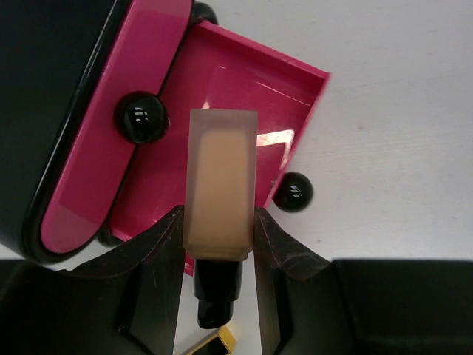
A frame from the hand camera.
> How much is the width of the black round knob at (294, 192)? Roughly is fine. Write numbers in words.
Twenty-five millimetres
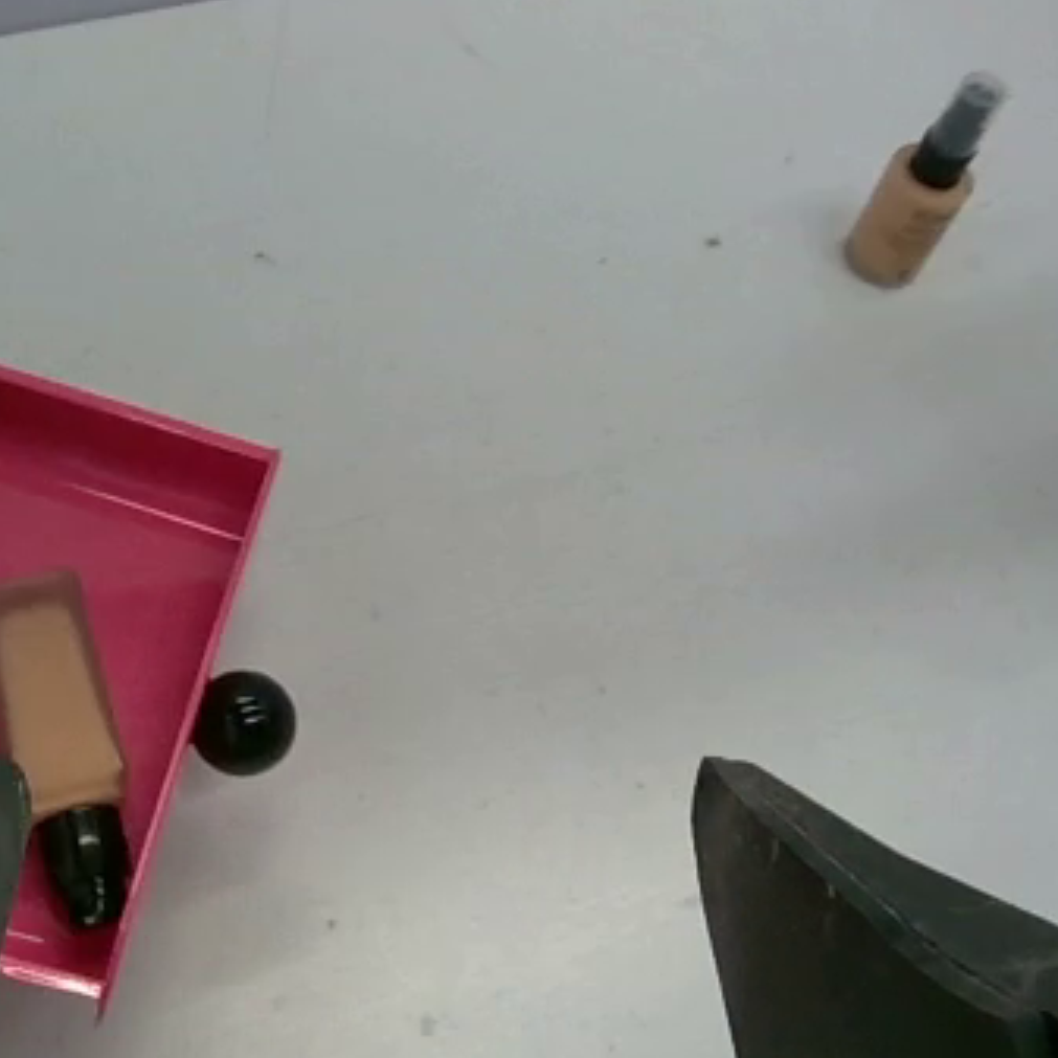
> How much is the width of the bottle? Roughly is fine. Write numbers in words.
Thirty-six millimetres
